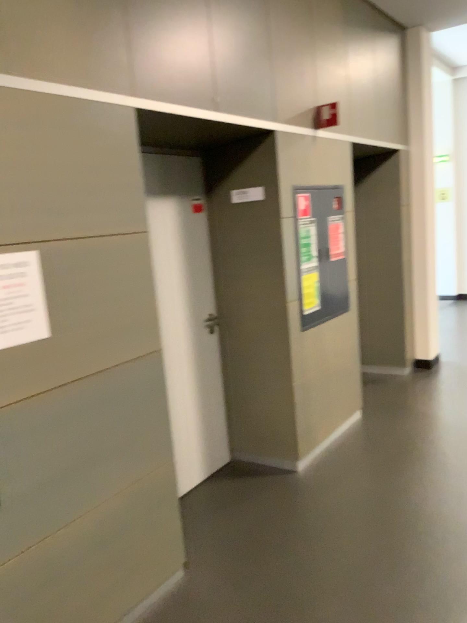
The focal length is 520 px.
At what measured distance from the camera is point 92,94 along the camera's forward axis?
1890mm

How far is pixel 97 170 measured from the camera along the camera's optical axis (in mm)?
1927

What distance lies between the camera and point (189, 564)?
2480 millimetres

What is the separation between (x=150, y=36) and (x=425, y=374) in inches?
156

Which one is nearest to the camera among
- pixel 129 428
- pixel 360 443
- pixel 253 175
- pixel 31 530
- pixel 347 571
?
pixel 31 530

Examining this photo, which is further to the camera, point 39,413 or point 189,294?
point 189,294

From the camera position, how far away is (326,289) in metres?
3.52

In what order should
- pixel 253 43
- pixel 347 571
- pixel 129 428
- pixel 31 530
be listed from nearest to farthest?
pixel 31 530
pixel 129 428
pixel 347 571
pixel 253 43

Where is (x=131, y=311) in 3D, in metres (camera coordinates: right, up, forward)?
(-0.40, -0.03, 2.08)

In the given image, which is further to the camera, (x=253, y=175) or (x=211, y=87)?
(x=253, y=175)

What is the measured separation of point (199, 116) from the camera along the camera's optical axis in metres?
2.40

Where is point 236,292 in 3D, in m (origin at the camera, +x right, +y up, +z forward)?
(0.02, 0.08, 3.34)

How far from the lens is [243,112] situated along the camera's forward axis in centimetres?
268

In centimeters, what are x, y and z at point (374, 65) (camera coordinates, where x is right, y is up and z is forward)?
(110, 185, 405)

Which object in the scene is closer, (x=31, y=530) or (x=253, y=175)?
(x=31, y=530)

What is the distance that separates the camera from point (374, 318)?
4957 mm

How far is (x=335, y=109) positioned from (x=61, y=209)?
2341mm

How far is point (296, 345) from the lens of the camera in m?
3.22

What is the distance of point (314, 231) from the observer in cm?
334

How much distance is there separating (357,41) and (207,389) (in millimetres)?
2692

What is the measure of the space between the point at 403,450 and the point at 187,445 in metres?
1.44

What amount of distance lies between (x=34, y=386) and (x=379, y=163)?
391 cm

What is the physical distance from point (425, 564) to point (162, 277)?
6.25ft
